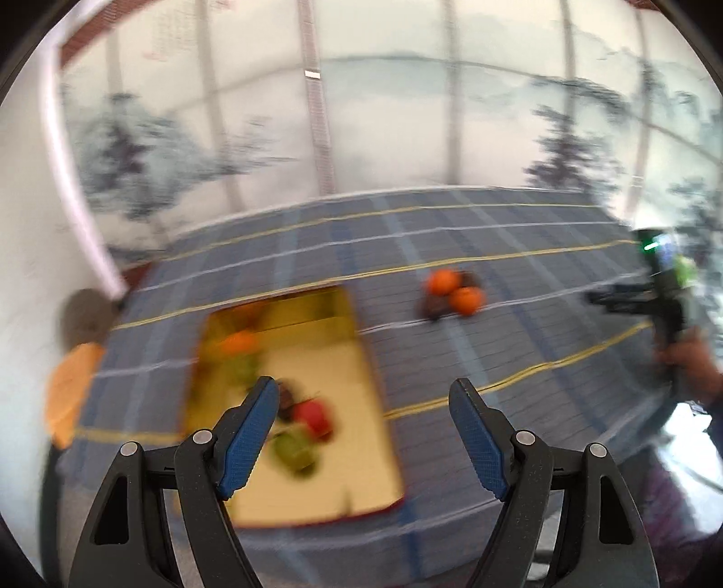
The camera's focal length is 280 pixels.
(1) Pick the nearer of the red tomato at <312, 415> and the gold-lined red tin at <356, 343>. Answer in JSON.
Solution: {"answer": "red tomato"}
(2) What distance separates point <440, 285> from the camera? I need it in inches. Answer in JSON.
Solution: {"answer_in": 13.0}
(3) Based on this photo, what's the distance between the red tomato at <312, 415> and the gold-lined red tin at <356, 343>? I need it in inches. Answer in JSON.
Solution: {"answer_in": 4.3}
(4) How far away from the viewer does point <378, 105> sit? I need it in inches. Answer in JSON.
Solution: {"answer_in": 30.5}
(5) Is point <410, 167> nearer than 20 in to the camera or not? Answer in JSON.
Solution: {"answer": false}
